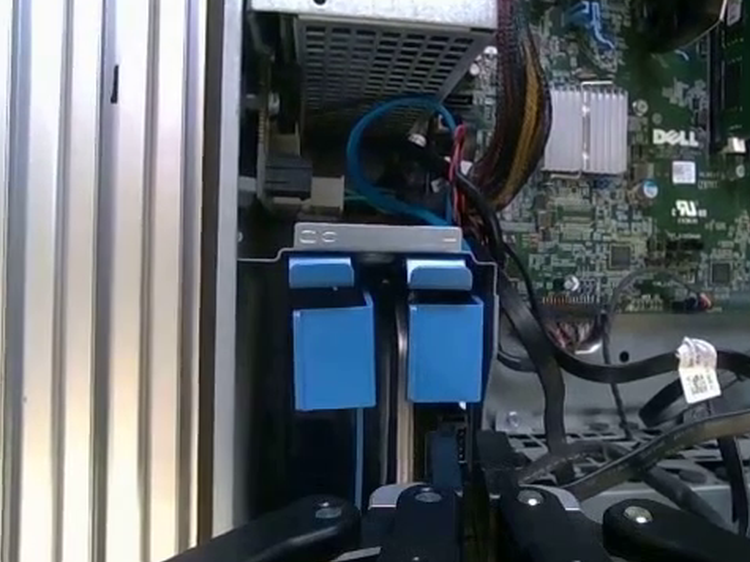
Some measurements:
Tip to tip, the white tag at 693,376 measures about 2.0 centimetres.
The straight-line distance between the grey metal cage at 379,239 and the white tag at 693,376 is 11.8 centimetres.
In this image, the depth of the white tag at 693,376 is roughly 20.6 centimetres.
